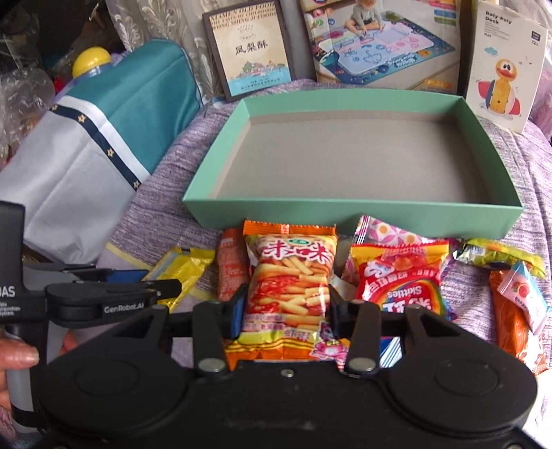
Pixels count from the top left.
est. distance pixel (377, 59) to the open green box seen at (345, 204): 15.1 in
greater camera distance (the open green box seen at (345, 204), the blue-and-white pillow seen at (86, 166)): the blue-and-white pillow
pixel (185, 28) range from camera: 16.6 in
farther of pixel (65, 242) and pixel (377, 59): pixel (377, 59)
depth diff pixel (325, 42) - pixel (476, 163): 5.1 in
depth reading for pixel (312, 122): 16.0 in
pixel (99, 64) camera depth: 13.9 in
